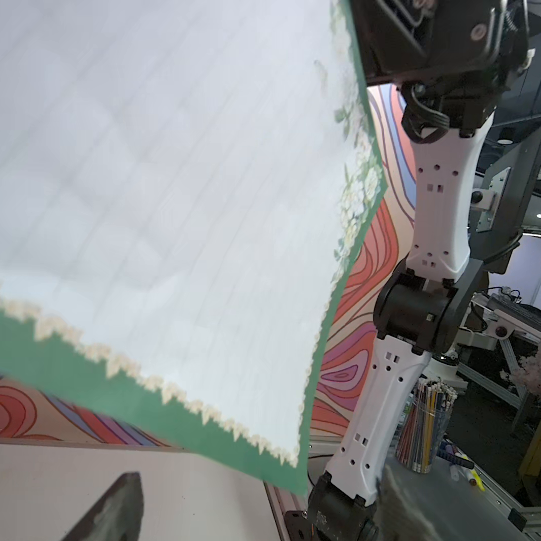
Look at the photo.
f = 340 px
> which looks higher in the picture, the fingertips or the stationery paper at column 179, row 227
The stationery paper at column 179, row 227
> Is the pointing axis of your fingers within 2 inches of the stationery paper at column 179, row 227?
No
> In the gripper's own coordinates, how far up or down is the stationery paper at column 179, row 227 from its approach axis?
Up 2.6 inches
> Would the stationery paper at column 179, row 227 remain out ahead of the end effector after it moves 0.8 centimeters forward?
Yes
